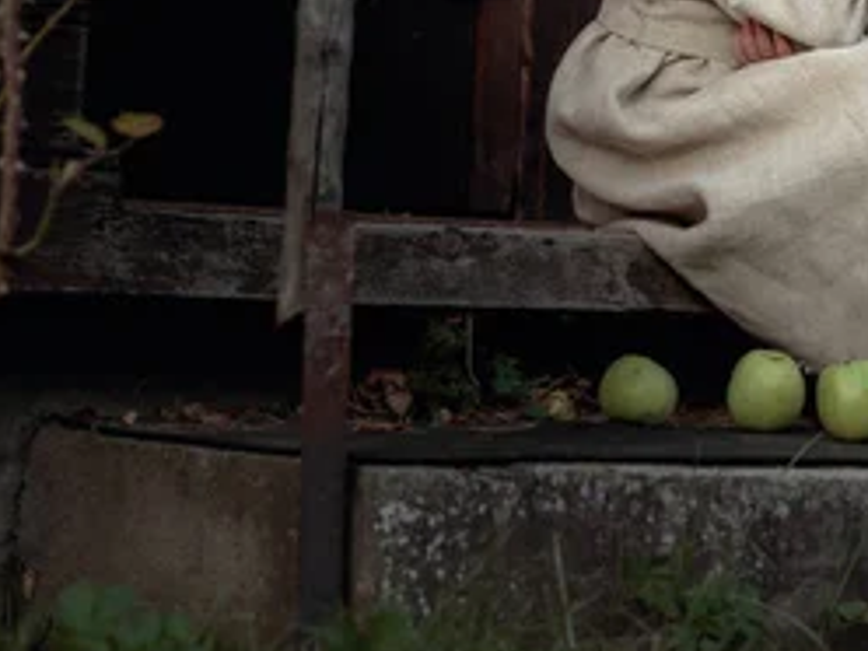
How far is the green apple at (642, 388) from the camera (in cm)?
353.4
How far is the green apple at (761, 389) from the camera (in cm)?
346.1
